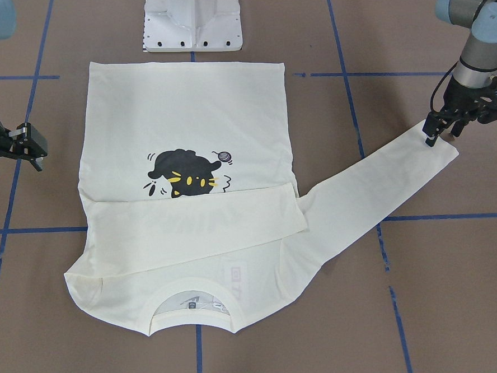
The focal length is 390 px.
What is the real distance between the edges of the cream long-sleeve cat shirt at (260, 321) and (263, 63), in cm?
63.3
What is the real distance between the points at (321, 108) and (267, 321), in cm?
52.9
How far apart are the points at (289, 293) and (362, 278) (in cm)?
16.2
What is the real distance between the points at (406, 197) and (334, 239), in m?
0.21
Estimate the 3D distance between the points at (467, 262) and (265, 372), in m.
0.49
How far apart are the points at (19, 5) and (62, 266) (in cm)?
75.4
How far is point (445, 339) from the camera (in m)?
0.76
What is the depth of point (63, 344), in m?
0.73
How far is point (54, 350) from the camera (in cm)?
72.1
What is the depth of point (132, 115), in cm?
94.2
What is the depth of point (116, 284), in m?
0.78
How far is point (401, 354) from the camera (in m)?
0.74
